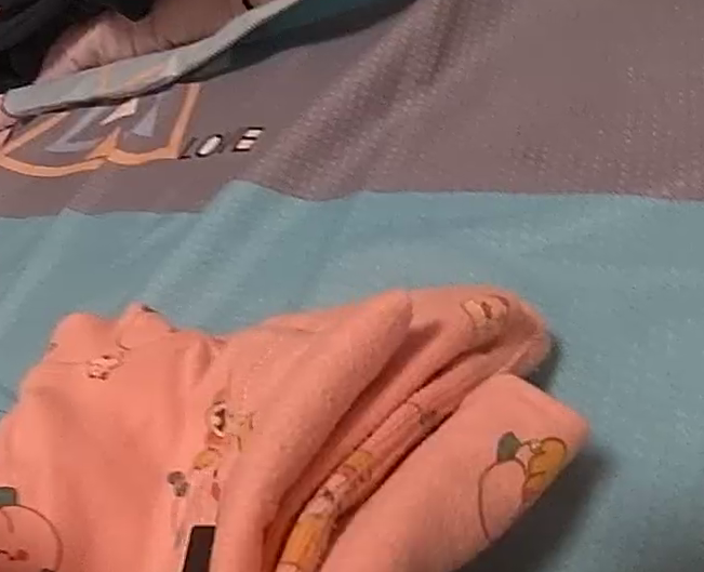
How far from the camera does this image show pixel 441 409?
0.113m

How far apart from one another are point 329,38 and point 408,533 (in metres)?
0.325

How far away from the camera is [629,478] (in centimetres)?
13.4

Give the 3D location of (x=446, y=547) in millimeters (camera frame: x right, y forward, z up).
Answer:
(15, 92, -38)

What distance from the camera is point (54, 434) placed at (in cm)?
17.7

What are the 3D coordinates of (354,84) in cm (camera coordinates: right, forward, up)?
(0.2, 27.1, 8.5)

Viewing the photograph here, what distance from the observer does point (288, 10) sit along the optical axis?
35.6 cm

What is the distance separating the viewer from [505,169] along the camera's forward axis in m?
0.221

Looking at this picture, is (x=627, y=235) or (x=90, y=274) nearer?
(x=627, y=235)

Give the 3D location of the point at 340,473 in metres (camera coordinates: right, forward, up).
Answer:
(-0.002, 0.099, -0.029)

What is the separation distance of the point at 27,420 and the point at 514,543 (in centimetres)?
14.4

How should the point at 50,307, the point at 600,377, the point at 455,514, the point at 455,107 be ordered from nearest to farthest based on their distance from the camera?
the point at 455,514, the point at 600,377, the point at 455,107, the point at 50,307

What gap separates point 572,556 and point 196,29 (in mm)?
436

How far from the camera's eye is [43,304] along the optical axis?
323mm

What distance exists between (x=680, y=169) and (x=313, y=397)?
14.6 cm

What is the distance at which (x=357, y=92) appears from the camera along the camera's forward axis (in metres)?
0.271

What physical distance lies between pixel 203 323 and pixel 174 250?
0.046 meters

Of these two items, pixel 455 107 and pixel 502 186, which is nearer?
pixel 502 186

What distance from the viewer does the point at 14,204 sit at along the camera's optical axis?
1.454ft

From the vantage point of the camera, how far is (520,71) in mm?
252

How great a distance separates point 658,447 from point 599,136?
4.49 inches

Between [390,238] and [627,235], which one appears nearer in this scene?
[627,235]

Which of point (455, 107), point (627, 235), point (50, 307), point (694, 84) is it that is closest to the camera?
point (627, 235)
